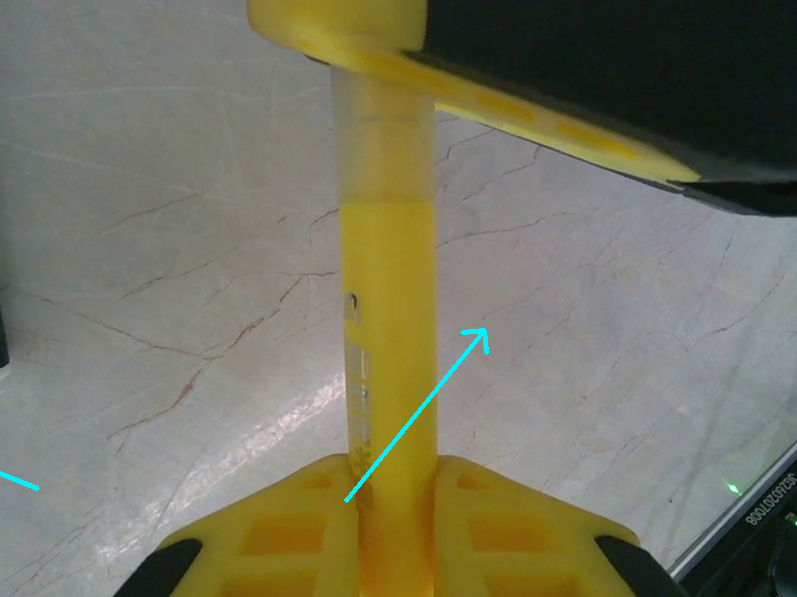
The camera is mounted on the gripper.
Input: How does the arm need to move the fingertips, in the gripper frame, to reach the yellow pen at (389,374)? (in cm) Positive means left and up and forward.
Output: (0.1, 2.8, -0.4)
